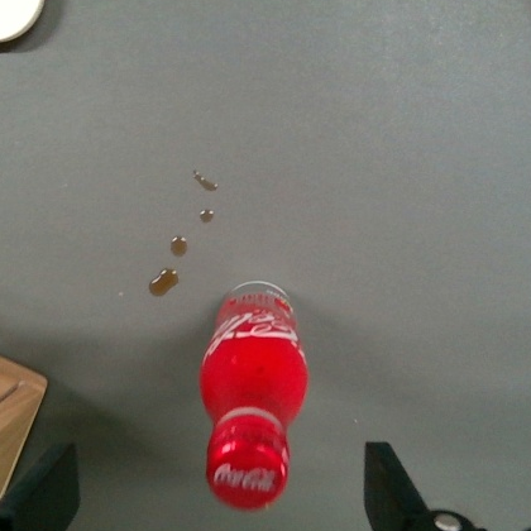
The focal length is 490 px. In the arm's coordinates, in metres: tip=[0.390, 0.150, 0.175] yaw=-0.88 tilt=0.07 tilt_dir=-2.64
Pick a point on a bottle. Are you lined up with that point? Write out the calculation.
Bottle: at (254, 384)
Going straight down, the gripper lands at: (217, 439)
Error right in the picture ≈ 0.012 m
Error up in the picture ≈ 0.005 m
Picture right, in the arm's axes = (cos(yaw), sin(yaw)) = (cos(-0.88), sin(-0.88)) = (0.637, -0.771)
Picture up, in the arm's axes = (-sin(yaw), cos(yaw)) = (0.771, 0.637)
Move = error right × picture right + error up × picture up = 0.012 × (0.637, -0.771) + 0.005 × (0.771, 0.637) = (0.011, -0.006) m
Target = tip + move = (0.390, 0.150) + (0.011, -0.006) = (0.401, 0.144) m
Distance to move = √(0.011² + (-0.006)²) = 0.013 m
Lined up (within 0.02 m)? 0.013 < 0.02, so yes
